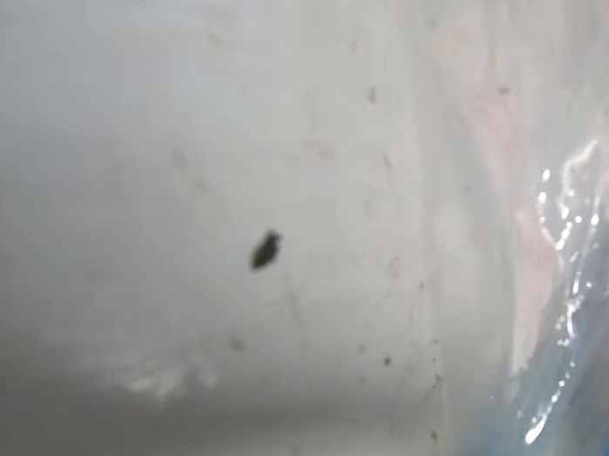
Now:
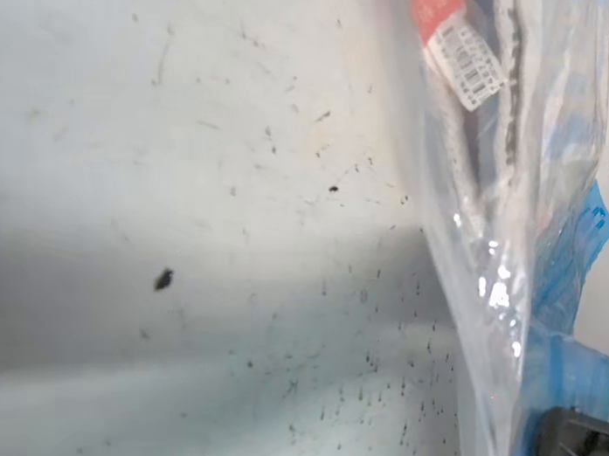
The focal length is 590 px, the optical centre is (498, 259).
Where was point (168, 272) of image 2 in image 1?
[273, 239]
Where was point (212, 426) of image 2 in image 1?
[335, 449]
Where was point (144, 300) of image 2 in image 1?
[241, 286]
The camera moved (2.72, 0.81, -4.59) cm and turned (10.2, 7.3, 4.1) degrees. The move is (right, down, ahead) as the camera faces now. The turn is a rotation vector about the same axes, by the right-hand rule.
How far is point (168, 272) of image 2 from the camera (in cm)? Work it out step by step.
In image 1: (273, 239)
Lens distortion: small
Corrected for the turn = (273, 239) rotated by (-10.2, -7.3, -4.1) degrees = (181, 367)
Disparity in y = 367 - 272 = 95 px
Pixels from centre = 367 - 259 = 108 px
Depth = (focal length * move down - pixels from centre * move ahead) / disparity = (590 * 0.81 - 108 * (-4.59)) / 95 = (477.9 - (-495.72)) / 95 = 973.62 / 95 = 10.2 cm
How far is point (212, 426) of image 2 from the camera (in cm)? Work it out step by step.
In image 1: (335, 449)
Lens distortion: small, but non-square pixels can throw off triangulation
Depth by eye ≈ 11.6 cm
